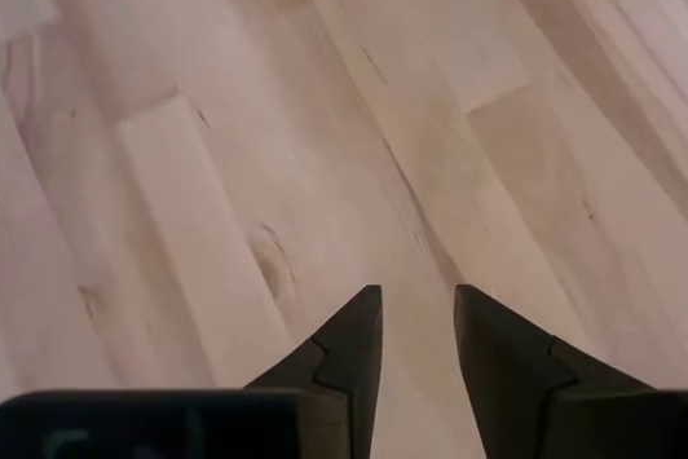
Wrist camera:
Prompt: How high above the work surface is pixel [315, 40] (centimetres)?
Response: 0.0 centimeters

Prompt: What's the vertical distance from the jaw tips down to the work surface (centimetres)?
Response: 11.4 centimeters

